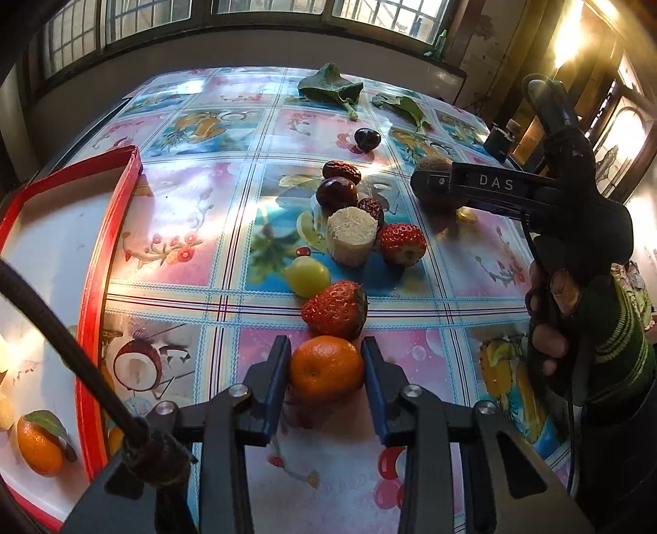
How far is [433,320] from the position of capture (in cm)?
15.0

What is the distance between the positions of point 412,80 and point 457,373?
1347mm

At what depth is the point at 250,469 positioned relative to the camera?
0.088 metres

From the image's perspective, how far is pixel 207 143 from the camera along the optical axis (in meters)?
0.211

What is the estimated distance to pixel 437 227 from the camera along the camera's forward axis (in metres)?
0.199

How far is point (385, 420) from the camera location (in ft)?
0.222

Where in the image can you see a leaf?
(49, 422)

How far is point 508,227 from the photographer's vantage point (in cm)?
23.3

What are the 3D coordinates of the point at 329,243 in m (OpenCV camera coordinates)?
(0.002, -0.021, 0.156)

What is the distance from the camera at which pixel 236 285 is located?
138mm

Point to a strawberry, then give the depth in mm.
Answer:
(334, 308), 113 mm

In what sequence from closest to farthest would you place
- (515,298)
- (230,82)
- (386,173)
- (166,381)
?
(166,381)
(515,298)
(386,173)
(230,82)

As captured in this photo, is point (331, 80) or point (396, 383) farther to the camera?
point (331, 80)

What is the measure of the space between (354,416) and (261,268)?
9.7cm

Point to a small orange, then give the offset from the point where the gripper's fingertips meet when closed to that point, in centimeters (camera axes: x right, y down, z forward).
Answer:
(325, 369), offset (0.0, 0.2, -3.5)

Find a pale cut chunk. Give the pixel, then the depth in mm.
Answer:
(352,236), 146 mm

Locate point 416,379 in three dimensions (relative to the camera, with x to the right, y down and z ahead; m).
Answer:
(0.051, 0.057, 0.127)

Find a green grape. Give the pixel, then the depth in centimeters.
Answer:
[308,275], 13.1 centimeters

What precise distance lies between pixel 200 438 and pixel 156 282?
103mm

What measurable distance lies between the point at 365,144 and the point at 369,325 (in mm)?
191

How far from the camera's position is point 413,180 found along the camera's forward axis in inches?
7.44

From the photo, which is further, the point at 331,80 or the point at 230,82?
the point at 331,80

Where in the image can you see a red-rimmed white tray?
[94,287]
